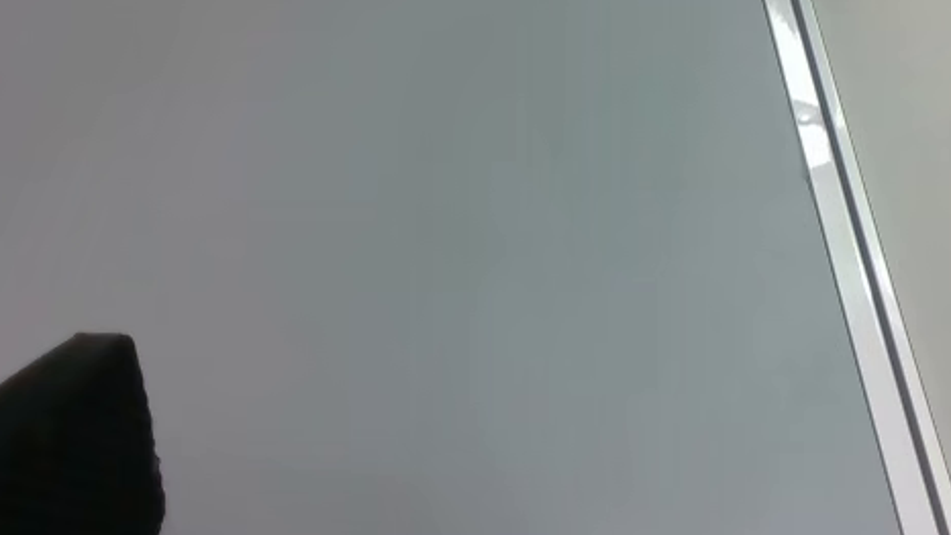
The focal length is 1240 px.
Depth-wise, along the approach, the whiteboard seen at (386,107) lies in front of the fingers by 0.325 meters.
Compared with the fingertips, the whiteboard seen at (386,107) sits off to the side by 0.086 meters left.
